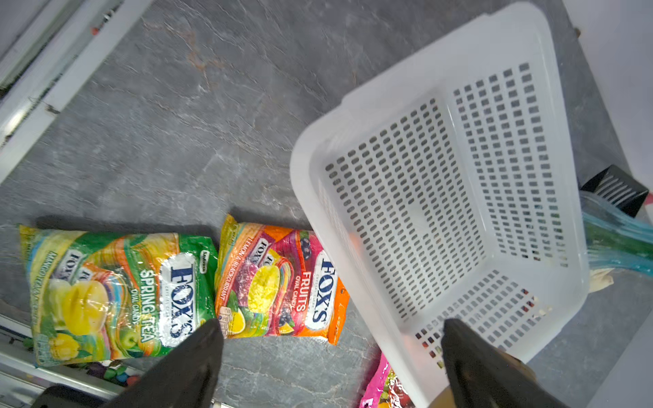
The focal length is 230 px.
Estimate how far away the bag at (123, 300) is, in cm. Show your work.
Physical span: about 12.0 cm
Opposite edges: (117, 233), (129, 357)
Span in the image = sqrt((129 - 117)^2 + (357 - 233)^2) = 125 px
Distance from the camera = focal length * physical span / span in the image = 230 * 12.0 / 125 = 22.1 cm
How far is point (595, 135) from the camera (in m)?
0.404
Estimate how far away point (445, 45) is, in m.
0.179
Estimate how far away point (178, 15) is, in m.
0.215
